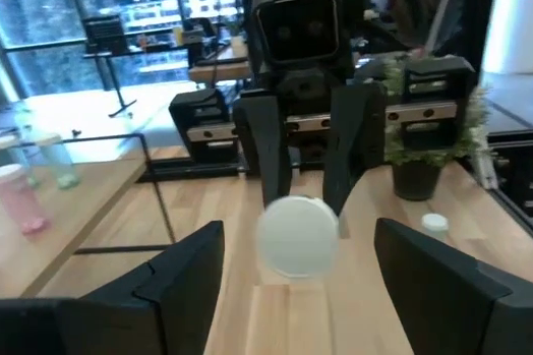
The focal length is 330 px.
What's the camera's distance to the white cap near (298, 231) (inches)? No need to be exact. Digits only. 4
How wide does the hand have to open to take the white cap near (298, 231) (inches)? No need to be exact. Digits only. 1
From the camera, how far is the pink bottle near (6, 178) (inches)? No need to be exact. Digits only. 11
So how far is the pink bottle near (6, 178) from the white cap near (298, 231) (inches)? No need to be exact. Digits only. 11
